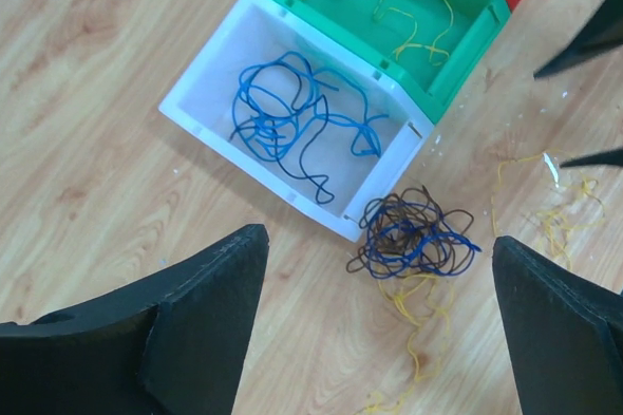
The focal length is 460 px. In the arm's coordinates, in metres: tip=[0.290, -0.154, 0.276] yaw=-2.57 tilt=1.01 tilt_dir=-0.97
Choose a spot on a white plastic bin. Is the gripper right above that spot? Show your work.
White plastic bin: at (259, 33)
Going straight down, the gripper lands at: (393, 245)
Offset right in the image ≈ -0.115 m
Offset up in the image ≈ 0.175 m
Image right, in the arm's axes = (cos(yaw), sin(yaw)) = (cos(-2.57), sin(-2.57)) = (-0.841, -0.541)
Image up, in the arm's axes = (-sin(yaw), cos(yaw)) = (0.541, -0.841)
Move = offset right × image right + offset up × image up = -0.115 × (-0.841, -0.541) + 0.175 × (0.541, -0.841) = (0.191, -0.085) m
Target = tip + move = (0.290, -0.154) + (0.191, -0.085) = (0.481, -0.239) m
Distance to move = √(0.191² + (-0.085)²) = 0.209 m
Lined up (within 0.02 m)? 0.209 ≥ 0.02, so no
